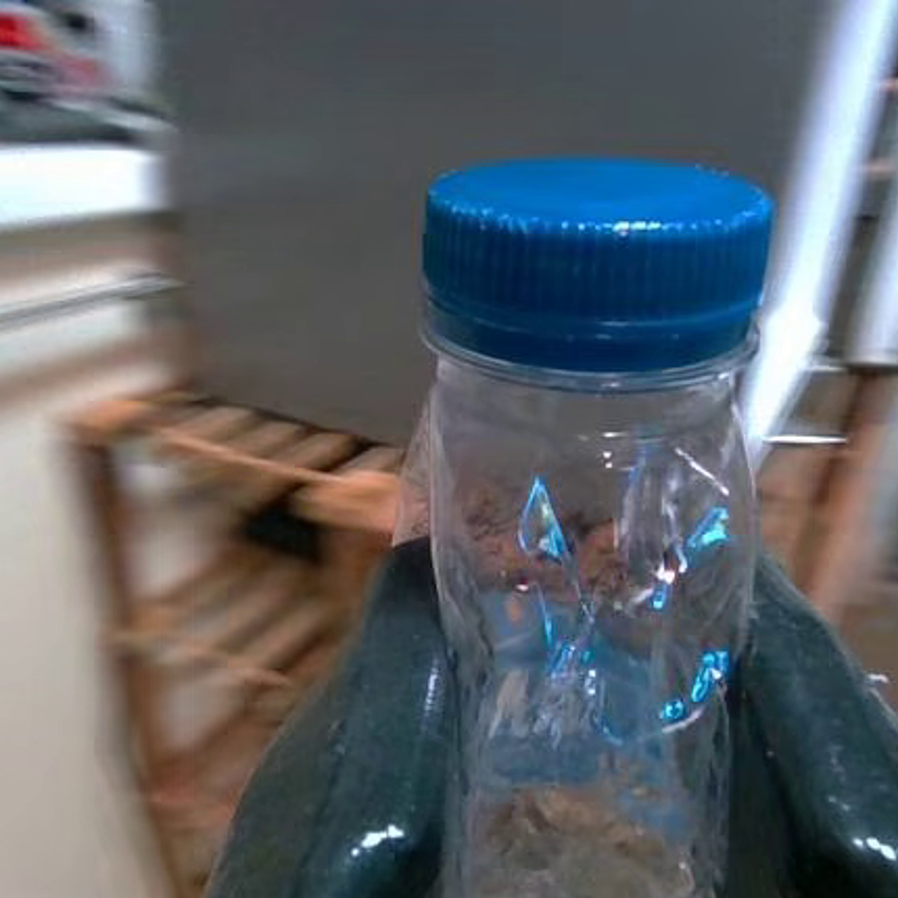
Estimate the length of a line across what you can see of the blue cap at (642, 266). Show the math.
Actual size ≈ 2.7 cm
Edges: (424, 266), (765, 266)
Apparent size = 765 - 424 = 341 px
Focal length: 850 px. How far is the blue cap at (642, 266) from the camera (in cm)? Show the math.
Depth = focal length * actual size / apparent size = 850 * 2.7 / 341 = 6.7 cm
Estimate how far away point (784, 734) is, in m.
0.06
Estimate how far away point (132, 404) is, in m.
0.61
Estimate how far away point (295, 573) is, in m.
0.70
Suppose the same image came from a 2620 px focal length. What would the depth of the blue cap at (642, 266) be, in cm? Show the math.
Depth = focal length * actual size / apparent size = 2620 * 2.7 / 341 = 20.7 cm
